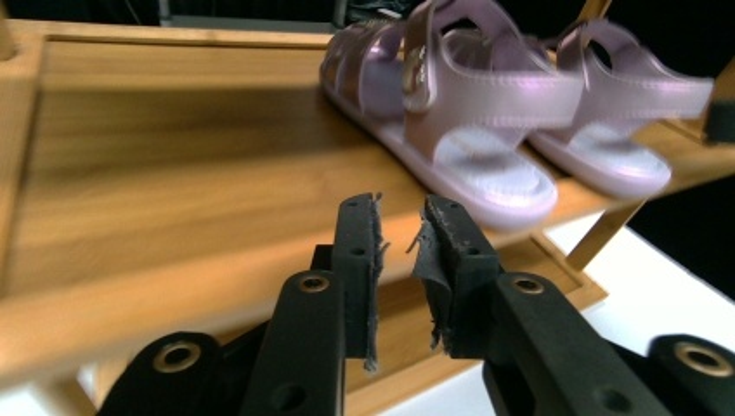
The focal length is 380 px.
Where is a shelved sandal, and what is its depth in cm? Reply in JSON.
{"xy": [449, 104], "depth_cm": 15.2}
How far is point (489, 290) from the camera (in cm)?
7.6
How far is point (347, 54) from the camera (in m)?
0.21
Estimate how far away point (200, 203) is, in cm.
14.2
